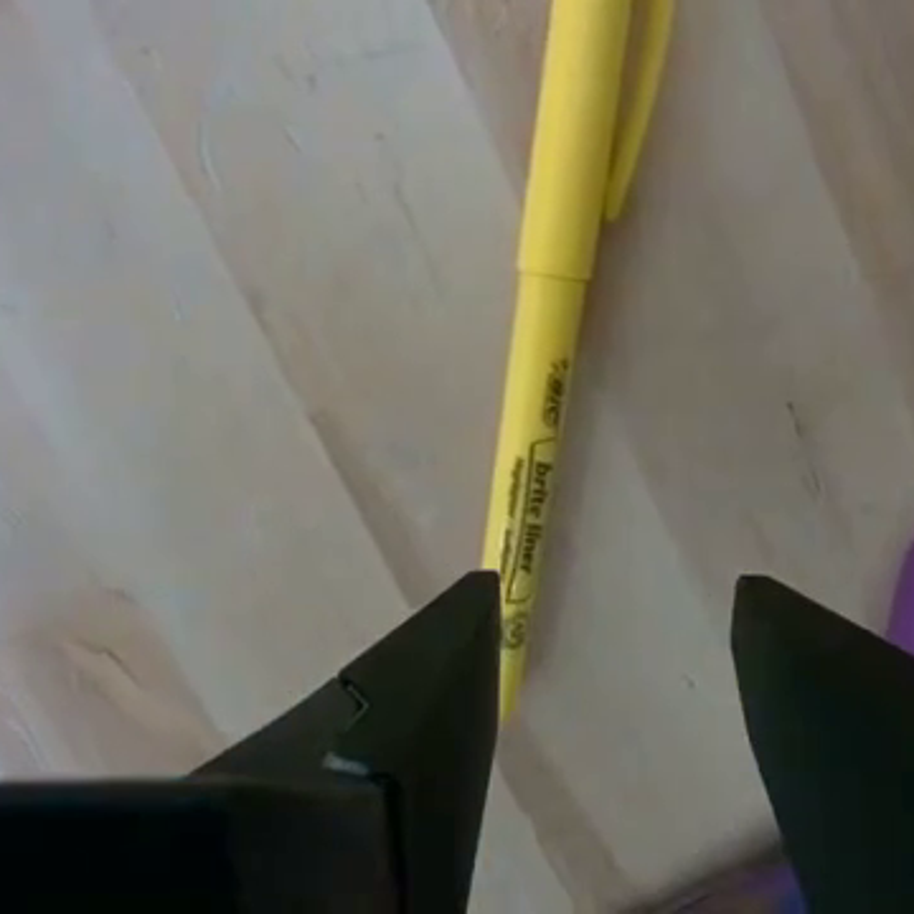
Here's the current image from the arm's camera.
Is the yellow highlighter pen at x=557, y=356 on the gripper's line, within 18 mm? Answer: nope
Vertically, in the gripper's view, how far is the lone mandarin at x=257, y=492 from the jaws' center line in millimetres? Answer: no lone mandarin visible
